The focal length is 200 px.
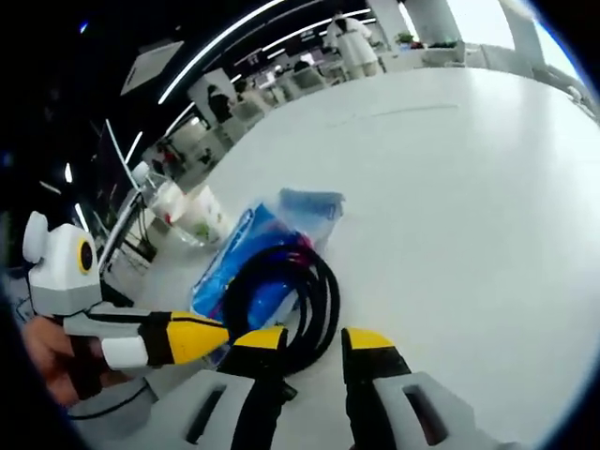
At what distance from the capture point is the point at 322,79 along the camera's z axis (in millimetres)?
1958

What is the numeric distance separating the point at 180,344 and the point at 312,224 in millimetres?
153

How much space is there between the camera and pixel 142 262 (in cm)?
118.1

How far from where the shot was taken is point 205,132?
3535mm

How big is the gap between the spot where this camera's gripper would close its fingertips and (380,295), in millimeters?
44

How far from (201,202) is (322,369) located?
232mm

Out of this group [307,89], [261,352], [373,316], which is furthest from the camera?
[307,89]

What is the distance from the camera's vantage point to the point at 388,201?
0.190 meters

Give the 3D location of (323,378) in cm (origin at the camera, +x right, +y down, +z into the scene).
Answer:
(1.1, 10.4, 11.4)

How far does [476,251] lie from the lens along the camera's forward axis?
11.6cm

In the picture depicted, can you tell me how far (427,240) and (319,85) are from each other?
2.685 m

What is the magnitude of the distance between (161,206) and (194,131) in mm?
4712

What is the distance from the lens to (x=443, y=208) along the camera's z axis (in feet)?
0.505

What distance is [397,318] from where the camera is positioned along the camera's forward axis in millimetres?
120

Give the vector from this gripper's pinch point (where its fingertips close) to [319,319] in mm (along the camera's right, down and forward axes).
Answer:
(-4, 4, 1)

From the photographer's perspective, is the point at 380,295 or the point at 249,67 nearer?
the point at 380,295

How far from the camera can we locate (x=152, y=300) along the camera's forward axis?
293 mm

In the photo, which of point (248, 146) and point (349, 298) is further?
point (248, 146)

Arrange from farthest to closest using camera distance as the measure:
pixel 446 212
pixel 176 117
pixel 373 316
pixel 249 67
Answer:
pixel 176 117
pixel 249 67
pixel 446 212
pixel 373 316

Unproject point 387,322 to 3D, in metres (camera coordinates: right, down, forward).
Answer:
(0.055, 0.063, 0.122)

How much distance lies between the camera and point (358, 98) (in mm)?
460

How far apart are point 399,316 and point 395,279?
3.0 cm

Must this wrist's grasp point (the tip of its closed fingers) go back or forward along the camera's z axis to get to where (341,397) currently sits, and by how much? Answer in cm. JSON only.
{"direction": "back", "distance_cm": 2.8}

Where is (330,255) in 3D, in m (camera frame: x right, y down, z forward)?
(0.020, 0.021, 0.182)

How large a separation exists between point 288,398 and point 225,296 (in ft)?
0.344

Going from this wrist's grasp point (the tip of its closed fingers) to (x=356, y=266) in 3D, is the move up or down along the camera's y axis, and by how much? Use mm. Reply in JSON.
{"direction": "up", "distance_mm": 27}

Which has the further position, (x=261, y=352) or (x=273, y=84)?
(x=273, y=84)
